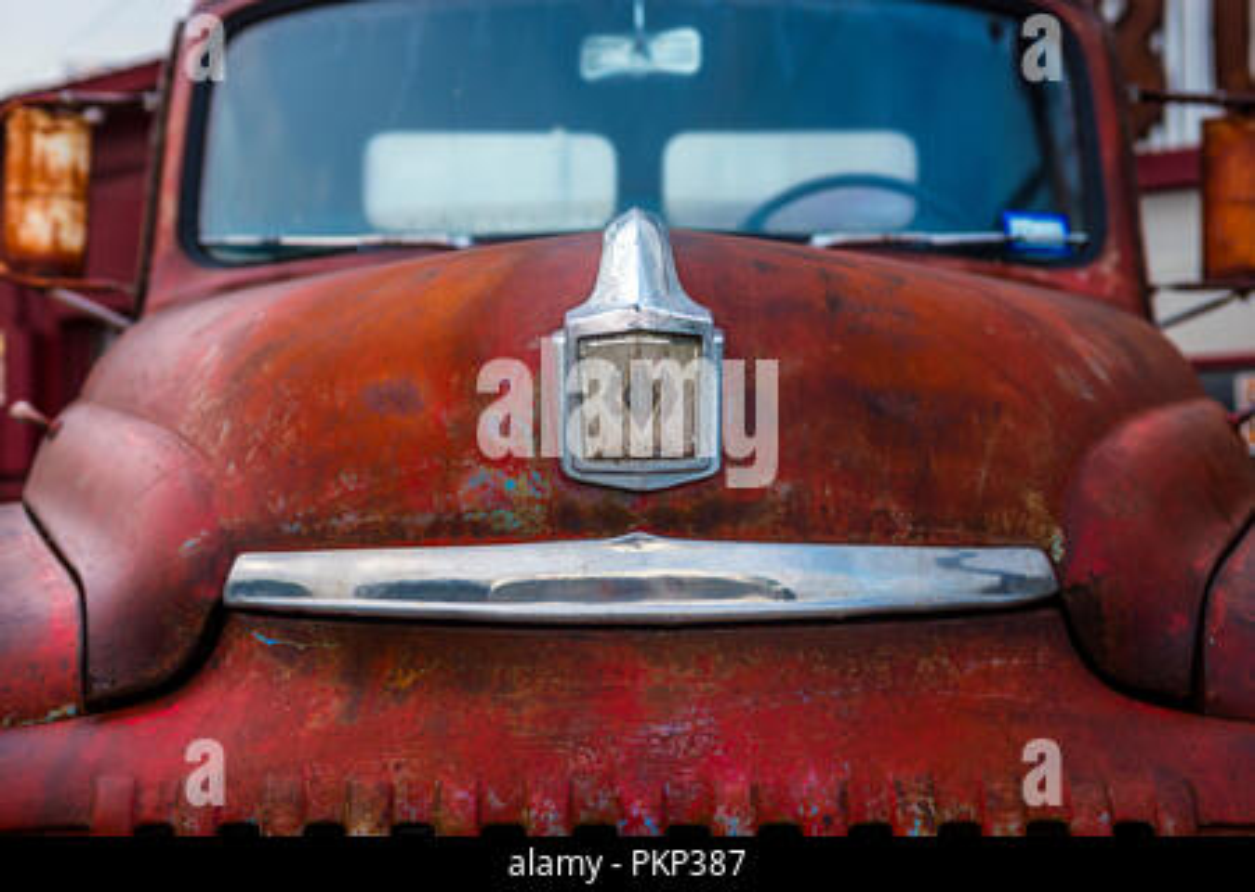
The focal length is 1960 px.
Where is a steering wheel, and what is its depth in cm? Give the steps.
Location: (846, 185)
Opposite edges: (746, 216), (955, 207)
Span in the image = √((955 - 746)² + (216 - 207)²) = 209 px
True span ≈ 31.9 cm
Depth = focal length · true span / span in the image = 1960 · 31.9 / 209 = 299.2 cm
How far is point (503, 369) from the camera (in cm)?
213.1
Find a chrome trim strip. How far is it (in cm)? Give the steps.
Location: (640, 583)
Opposite edges: (227, 583), (1052, 578)
Span in the image = √((1052 - 227)² + (583 - 578)²) = 825 px
True span ≈ 87.4 cm
Depth = focal length · true span / span in the image = 1960 · 87.4 / 825 = 207.6 cm
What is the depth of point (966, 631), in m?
2.123
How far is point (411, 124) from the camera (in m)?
3.041
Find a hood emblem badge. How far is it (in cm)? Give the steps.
Location: (640, 369)
Opposite edges: (637, 210), (642, 489)
Span in the image = √((642 - 637)² + (489 - 210)²) = 279 px
True span ≈ 29.6 cm
Depth = focal length · true span / span in the image = 1960 · 29.6 / 279 = 207.9 cm
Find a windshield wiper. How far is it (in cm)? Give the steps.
Location: (944, 241)
Opposite edges: (810, 238), (1086, 241)
Span in the image = √((1086 - 810)² + (241 - 238)²) = 276 px
True span ≈ 39.5 cm
Depth = focal length · true span / span in the image = 1960 · 39.5 / 276 = 280.5 cm
